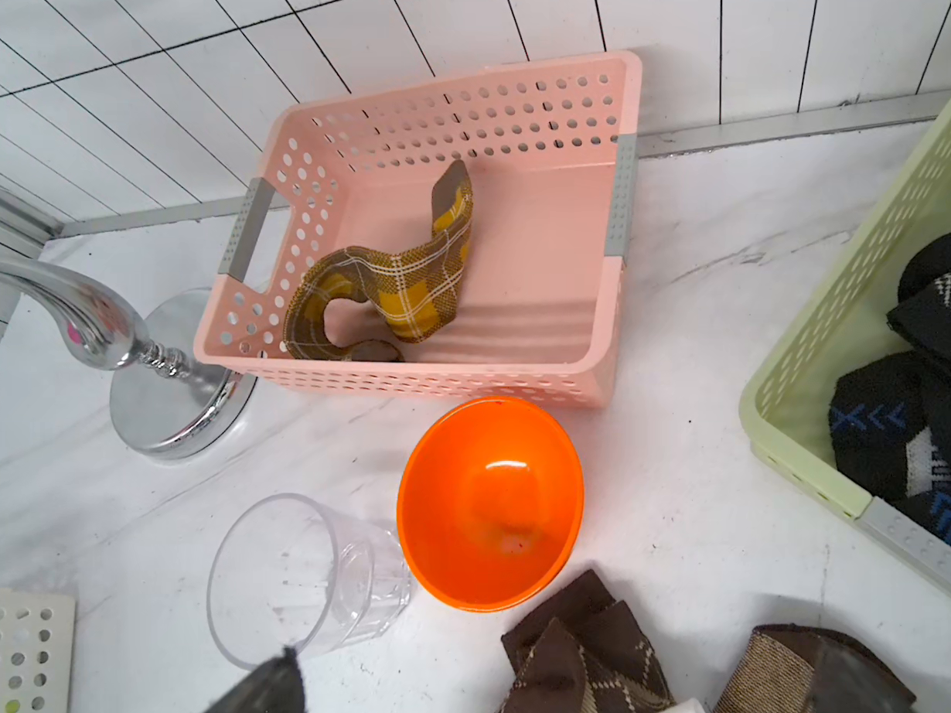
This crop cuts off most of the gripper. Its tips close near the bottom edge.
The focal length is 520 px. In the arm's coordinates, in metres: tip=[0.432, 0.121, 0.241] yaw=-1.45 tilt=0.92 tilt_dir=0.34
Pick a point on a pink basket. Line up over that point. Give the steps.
Pink basket: at (536, 122)
Where the gripper would land: (659, 660)
Error right in the image: about -0.063 m
Error up in the image: about 0.338 m
Image right, in the arm's axes = (cos(yaw), sin(yaw)) = (cos(-1.45), sin(-1.45)) = (0.121, -0.993)
Image up, in the arm's axes = (-sin(yaw), cos(yaw)) = (0.993, 0.121)
Move = error right * image right + error up * image up = -0.063 * (0.121, -0.993) + 0.338 * (0.993, 0.121) = (0.328, 0.103) m
New position = tip + move = (0.432, 0.121) + (0.328, 0.103) = (0.760, 0.224) m
Distance to move = sqrt(0.328^2 + 0.103^2) = 0.344 m
Lined up to begin with (within 0.02 m)? 0.344 >= 0.02, so no
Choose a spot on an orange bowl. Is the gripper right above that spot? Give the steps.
Orange bowl: at (494, 479)
Where the gripper would land: (659, 660)
Error right in the image: about -0.097 m
Error up in the image: about 0.095 m
Image right, in the arm's axes = (cos(yaw), sin(yaw)) = (cos(-1.45), sin(-1.45)) = (0.121, -0.993)
Image up, in the arm's axes = (-sin(yaw), cos(yaw)) = (0.993, 0.121)
Move = error right * image right + error up * image up = -0.097 * (0.121, -0.993) + 0.095 * (0.993, 0.121) = (0.083, 0.108) m
New position = tip + move = (0.432, 0.121) + (0.083, 0.108) = (0.515, 0.229) m
Distance to move = sqrt(0.083^2 + 0.108^2) = 0.136 m
Lined up (within 0.02 m)? 0.136 >= 0.02, so no
